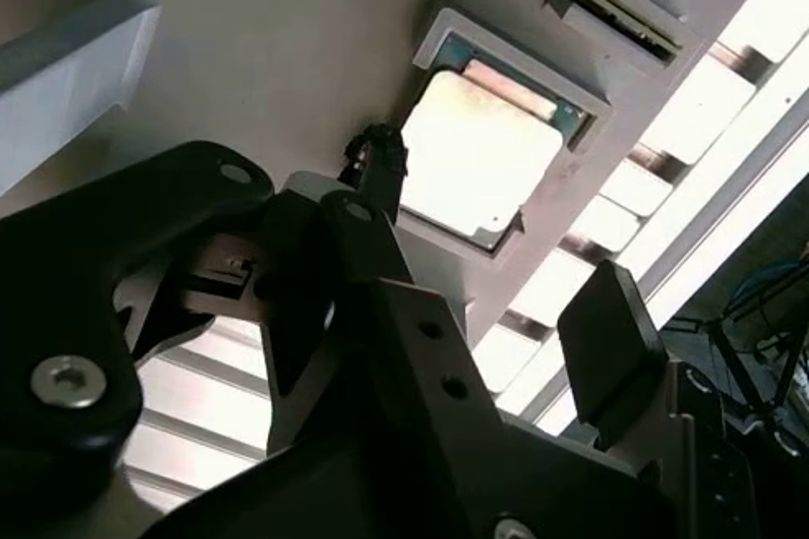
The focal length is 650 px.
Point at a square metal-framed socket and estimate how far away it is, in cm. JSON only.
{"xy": [494, 105], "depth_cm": 18.2}
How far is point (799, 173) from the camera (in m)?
0.220
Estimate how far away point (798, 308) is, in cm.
120.0
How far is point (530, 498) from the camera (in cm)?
7.2
